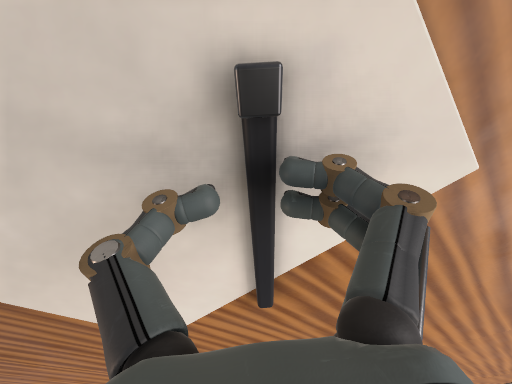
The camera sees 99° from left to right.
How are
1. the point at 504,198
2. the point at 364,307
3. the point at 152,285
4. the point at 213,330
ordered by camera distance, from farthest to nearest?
the point at 213,330, the point at 504,198, the point at 152,285, the point at 364,307

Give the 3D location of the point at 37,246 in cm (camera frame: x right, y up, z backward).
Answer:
(-15.1, -3.8, -15.2)

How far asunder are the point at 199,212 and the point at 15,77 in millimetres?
89

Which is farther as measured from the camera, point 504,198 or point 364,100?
point 504,198

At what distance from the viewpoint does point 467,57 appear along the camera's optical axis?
0.306ft

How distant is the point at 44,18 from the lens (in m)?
0.08

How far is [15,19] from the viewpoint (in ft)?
0.25

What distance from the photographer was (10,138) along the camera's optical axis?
10.2cm

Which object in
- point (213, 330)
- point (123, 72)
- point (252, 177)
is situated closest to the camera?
point (123, 72)

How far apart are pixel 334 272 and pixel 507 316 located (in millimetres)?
306

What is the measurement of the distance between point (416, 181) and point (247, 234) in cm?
11.1

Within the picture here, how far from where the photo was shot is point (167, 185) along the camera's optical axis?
12.4 centimetres

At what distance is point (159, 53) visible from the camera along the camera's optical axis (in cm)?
8.4

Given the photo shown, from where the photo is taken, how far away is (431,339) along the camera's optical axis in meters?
0.35

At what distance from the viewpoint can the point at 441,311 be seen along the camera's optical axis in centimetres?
27.7

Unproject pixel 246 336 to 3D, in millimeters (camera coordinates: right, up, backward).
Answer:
(-13, -195, -298)

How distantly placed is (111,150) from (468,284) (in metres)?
0.34

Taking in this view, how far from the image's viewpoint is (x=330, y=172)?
0.287 feet

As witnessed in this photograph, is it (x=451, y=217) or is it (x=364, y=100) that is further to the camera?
(x=451, y=217)

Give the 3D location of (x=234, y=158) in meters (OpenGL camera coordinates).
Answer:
(-0.011, 0.018, -0.115)

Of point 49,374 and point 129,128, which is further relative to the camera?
point 49,374

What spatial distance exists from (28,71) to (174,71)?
2.20 inches

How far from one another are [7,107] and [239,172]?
0.10 m
